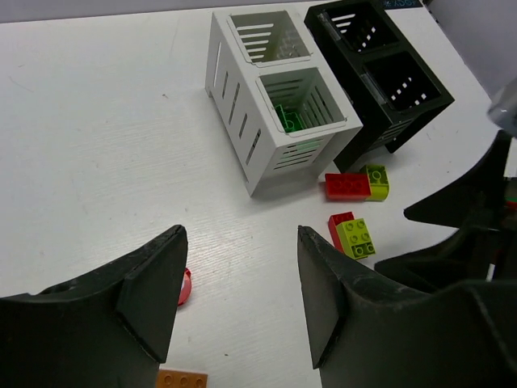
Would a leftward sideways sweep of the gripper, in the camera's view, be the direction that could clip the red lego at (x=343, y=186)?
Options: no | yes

no

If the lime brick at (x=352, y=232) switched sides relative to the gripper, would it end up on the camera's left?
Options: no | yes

yes

